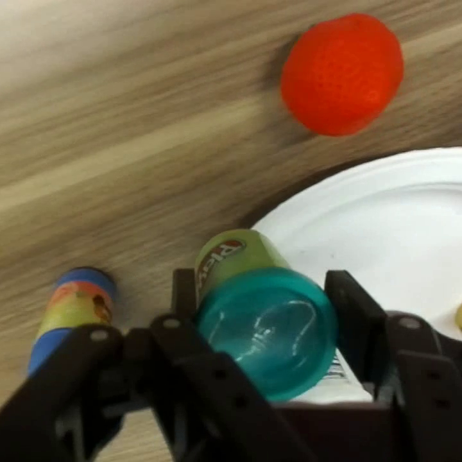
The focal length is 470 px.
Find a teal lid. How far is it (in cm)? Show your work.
Position in the image: (267, 330)
Edge pixels: (227, 280), (324, 373)
Apparent span = sqrt((324 - 227)^2 + (373 - 280)^2) = 134 px
True span ≈ 4.5 cm
Distance = focal length * true span / apparent span = 470 * 4.5 / 134 = 15.8 cm
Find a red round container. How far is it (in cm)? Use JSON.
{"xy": [342, 74], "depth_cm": 16.6}
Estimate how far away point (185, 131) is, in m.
0.219
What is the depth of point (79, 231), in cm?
24.2
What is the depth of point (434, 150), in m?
0.203
